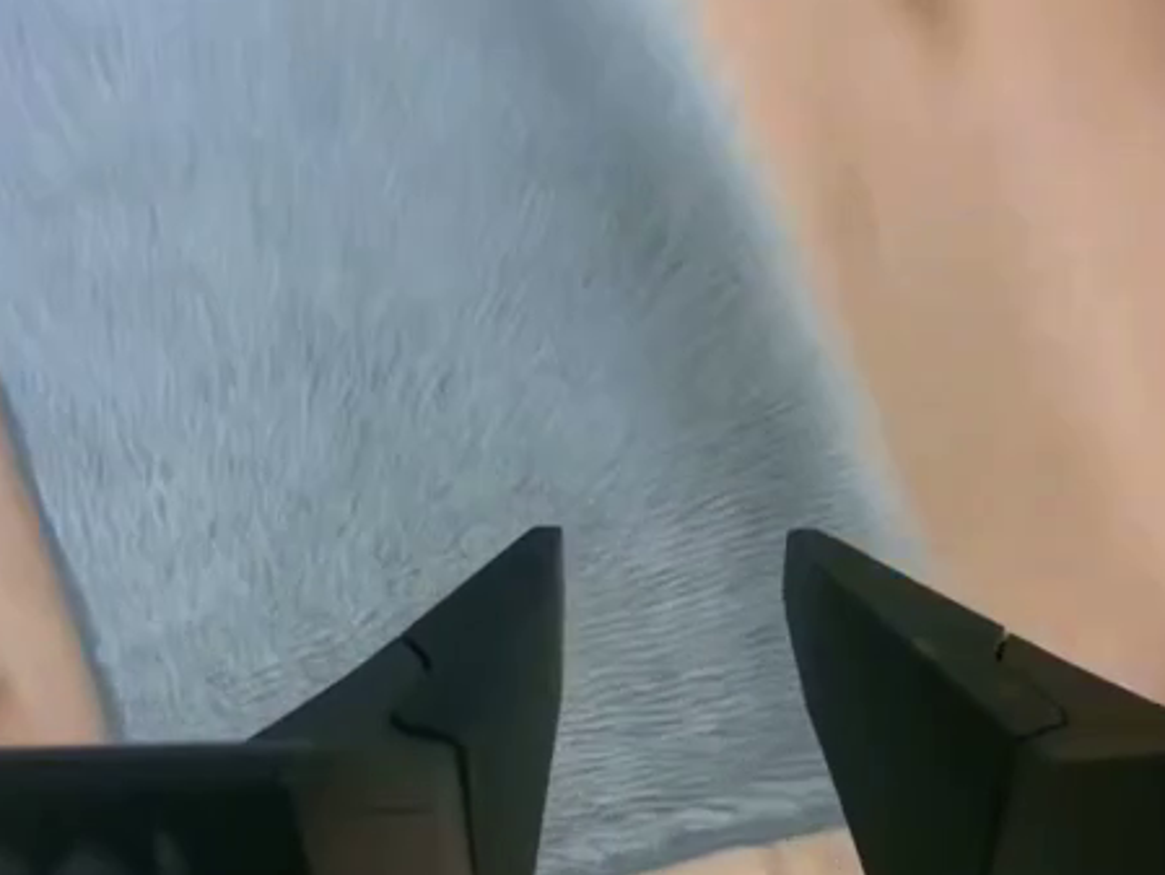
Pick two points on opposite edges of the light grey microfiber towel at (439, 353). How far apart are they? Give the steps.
True size ~ 15.3 cm
Edge pixels: (43, 499), (773, 231)
Apparent size = sqrt((773 - 43)**2 + (499 - 231)**2) = 778 px
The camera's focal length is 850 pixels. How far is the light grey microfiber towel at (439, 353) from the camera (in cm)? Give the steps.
Distance = focal length * true size / apparent size = 850 * 15.3 / 778 = 16.7 cm
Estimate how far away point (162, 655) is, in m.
0.166
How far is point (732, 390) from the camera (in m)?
0.156
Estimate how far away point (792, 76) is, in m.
0.155
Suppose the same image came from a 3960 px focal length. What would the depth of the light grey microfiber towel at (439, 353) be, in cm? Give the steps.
Distance = focal length * true size / apparent size = 3960 * 15.3 / 778 = 77.9 cm
